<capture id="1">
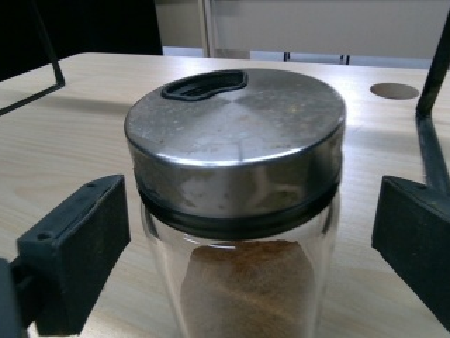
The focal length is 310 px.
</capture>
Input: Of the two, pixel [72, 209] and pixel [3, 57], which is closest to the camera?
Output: Pixel [72, 209]
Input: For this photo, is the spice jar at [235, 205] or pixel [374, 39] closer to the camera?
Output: The spice jar at [235, 205]
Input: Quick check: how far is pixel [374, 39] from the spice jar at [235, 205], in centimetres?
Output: Approximately 157 centimeters
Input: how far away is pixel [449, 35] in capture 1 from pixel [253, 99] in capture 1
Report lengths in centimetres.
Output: Approximately 25 centimeters
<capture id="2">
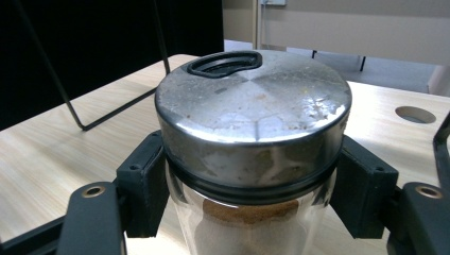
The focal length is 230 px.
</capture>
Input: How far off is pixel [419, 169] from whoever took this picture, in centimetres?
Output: Approximately 26 centimeters
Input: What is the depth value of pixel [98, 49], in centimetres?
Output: Approximately 100 centimeters
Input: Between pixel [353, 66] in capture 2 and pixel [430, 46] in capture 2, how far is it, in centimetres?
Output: Approximately 93 centimeters
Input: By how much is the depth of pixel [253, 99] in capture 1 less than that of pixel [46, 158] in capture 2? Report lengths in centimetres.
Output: 23 centimeters
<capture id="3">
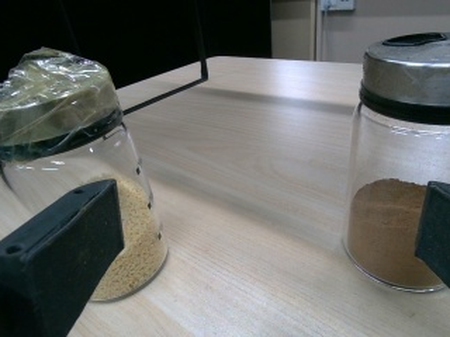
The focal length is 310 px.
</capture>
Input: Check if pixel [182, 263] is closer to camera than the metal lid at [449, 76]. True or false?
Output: False
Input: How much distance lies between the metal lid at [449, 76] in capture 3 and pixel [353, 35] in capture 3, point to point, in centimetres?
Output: Approximately 169 centimeters
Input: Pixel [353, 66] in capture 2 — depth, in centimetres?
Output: Approximately 211 centimeters
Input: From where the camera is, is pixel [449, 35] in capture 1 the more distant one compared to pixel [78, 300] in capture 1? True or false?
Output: True
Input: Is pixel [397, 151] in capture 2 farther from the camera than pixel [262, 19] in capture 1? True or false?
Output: False
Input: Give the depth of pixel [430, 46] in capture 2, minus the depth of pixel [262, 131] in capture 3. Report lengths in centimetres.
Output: 87 centimeters
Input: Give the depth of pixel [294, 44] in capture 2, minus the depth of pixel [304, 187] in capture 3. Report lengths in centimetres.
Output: 137 centimeters
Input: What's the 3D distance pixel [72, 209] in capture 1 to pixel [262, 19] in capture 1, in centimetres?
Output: Approximately 165 centimeters
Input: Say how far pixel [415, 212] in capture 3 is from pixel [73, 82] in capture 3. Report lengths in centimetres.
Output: Approximately 15 centimeters
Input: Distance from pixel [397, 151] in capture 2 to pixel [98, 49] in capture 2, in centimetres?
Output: Approximately 111 centimeters
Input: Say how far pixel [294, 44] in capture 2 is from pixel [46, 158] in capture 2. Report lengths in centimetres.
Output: Approximately 160 centimeters
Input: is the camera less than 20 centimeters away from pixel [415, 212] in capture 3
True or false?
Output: True
